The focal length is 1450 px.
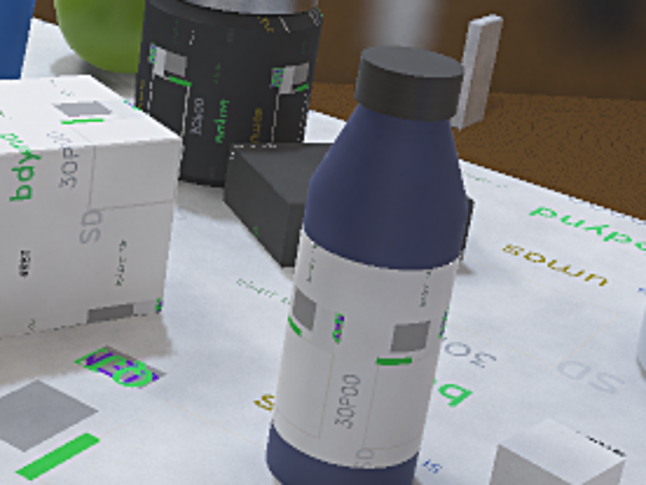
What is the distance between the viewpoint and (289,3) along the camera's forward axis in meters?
0.65

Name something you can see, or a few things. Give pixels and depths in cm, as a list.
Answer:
- jar (228, 52): 64.8 cm

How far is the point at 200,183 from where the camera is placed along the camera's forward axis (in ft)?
2.22

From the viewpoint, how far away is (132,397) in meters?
0.49

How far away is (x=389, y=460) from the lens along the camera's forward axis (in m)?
0.45

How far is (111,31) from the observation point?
2.559ft

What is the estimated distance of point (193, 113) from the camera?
661 millimetres

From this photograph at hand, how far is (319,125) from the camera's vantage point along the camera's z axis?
2.586 feet

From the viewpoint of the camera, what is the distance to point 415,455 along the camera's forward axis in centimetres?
45.9
